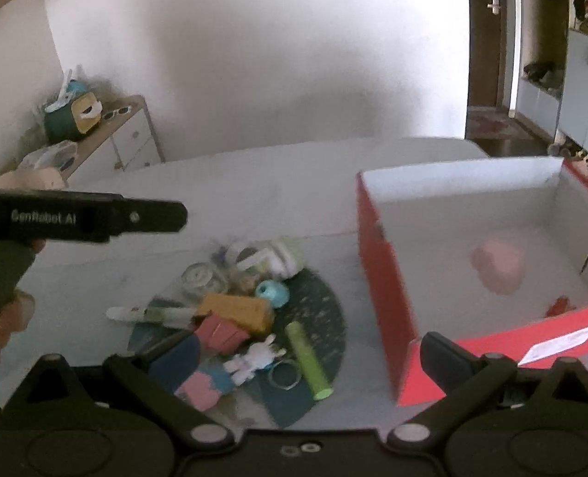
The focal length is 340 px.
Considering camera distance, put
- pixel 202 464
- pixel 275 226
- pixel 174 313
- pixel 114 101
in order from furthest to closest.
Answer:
1. pixel 114 101
2. pixel 275 226
3. pixel 174 313
4. pixel 202 464

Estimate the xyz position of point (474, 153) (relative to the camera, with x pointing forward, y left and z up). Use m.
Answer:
(0.540, -0.320, 0.156)

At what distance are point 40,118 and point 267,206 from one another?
0.952 m

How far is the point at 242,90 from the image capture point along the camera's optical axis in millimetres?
1154

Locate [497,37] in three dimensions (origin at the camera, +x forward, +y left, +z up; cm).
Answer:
(210.9, -164.6, 169.6)

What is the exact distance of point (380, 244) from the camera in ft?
0.864

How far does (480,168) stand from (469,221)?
0.070 m

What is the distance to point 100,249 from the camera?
489 mm

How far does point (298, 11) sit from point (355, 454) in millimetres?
1217

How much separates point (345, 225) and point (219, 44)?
3.126 ft

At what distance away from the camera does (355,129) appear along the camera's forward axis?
4.100ft

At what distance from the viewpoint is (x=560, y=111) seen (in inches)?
68.82

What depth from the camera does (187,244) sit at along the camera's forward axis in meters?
0.458

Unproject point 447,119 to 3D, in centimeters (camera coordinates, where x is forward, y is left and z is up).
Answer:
(119.8, -59.8, 47.9)

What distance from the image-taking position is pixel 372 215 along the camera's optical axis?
285 mm

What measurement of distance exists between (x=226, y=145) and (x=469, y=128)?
192.2 cm

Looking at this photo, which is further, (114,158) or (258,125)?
(258,125)

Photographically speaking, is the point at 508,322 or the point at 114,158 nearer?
the point at 508,322

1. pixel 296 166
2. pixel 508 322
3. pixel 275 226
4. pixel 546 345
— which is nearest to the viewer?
pixel 546 345

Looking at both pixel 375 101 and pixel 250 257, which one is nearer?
pixel 250 257

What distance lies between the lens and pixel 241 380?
0.278 meters

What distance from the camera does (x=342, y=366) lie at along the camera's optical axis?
0.284 meters

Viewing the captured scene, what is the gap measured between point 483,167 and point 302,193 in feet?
0.874
